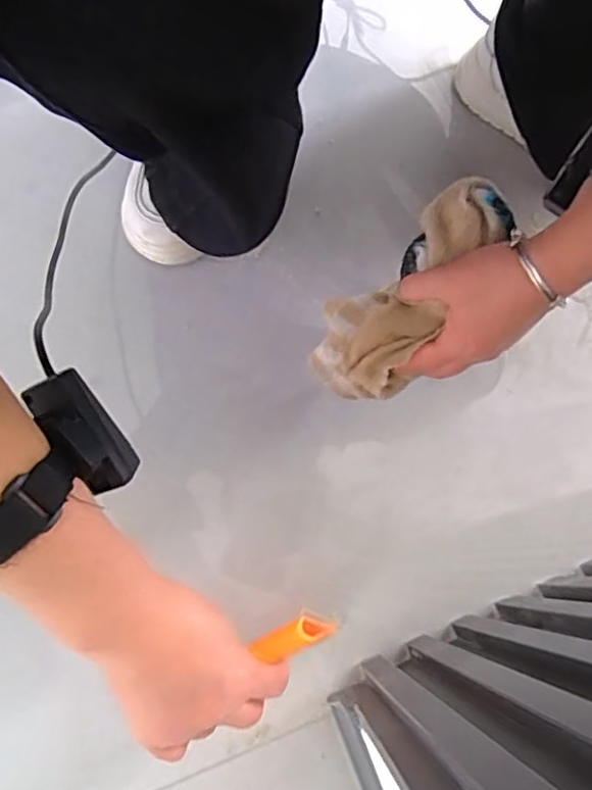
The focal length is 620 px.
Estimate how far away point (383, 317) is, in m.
0.426
